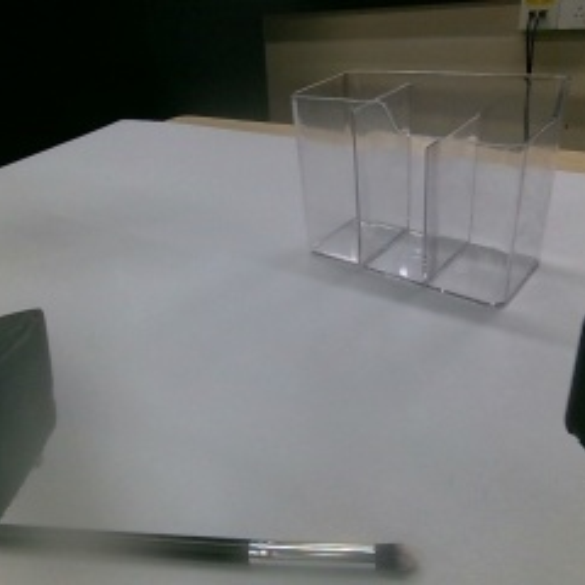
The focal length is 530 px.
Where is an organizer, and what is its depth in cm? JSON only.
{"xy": [427, 145], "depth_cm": 25.1}
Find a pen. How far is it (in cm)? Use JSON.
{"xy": [383, 556], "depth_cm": 17.0}
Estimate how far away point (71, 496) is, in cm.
20.9
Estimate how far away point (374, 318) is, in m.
0.278
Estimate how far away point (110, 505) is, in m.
0.203
